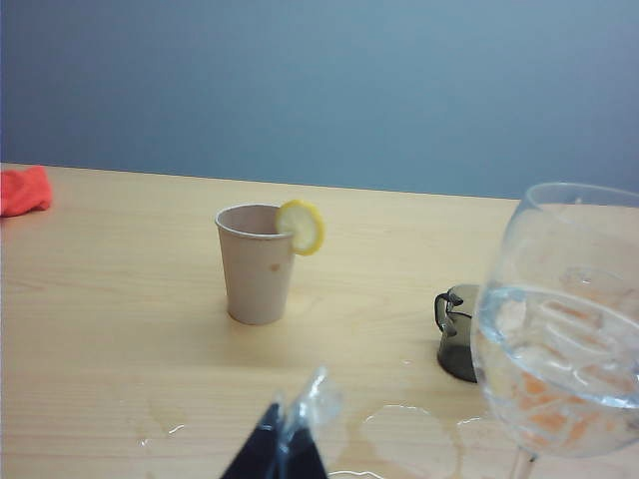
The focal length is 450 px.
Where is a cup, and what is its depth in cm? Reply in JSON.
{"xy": [258, 254], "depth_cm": 37.0}
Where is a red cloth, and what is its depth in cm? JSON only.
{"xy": [25, 189], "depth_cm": 59.6}
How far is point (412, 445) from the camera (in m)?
0.302
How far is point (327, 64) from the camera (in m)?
0.713
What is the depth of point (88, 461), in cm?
26.8
